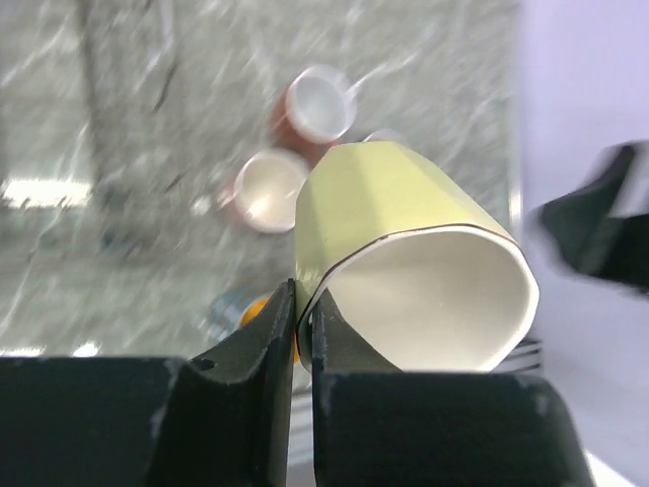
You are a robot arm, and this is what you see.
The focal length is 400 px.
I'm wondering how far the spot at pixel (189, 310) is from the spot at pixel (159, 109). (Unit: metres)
0.241m
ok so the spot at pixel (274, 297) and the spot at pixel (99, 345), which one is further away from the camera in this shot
The spot at pixel (99, 345)
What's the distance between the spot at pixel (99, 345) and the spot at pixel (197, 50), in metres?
0.365m
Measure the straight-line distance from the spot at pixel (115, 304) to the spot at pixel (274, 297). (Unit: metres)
0.381m
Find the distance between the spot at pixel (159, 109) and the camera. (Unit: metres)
0.463m
